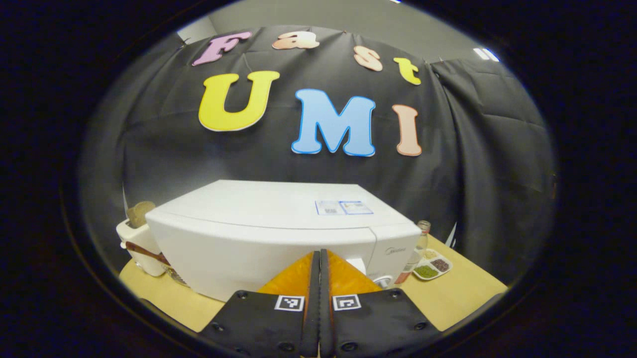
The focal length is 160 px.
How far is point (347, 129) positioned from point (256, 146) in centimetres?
37.8

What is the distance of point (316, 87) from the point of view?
1.908 feet

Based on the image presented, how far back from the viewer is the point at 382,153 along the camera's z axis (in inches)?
25.97

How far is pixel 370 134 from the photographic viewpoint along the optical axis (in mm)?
642

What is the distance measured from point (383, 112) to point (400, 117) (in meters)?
0.103

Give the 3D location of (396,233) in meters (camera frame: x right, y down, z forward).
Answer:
(0.100, 0.076, 0.179)

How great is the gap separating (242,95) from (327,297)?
73.8cm

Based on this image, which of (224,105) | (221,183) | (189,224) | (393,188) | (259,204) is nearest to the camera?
(189,224)

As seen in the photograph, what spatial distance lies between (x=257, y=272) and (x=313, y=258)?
9.6cm

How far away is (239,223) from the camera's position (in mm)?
178

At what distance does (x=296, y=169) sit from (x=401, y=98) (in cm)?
71.6

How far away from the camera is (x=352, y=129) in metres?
0.625

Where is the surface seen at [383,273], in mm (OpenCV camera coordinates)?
(102, 165, 199)

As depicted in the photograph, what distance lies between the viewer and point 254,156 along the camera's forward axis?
0.574 m

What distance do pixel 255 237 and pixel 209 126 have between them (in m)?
0.599

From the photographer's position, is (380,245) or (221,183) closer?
(380,245)

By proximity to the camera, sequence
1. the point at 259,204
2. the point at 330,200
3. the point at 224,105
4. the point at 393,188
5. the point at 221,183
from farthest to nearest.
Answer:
1. the point at 393,188
2. the point at 224,105
3. the point at 221,183
4. the point at 330,200
5. the point at 259,204

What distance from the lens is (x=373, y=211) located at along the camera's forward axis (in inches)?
9.74

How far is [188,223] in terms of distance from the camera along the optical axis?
0.149 m

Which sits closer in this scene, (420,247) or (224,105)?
(420,247)

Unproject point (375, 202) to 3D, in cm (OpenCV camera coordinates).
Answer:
(10.9, 4.4, 29.1)

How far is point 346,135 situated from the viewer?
62.9 cm

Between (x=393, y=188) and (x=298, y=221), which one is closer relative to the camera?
(x=298, y=221)
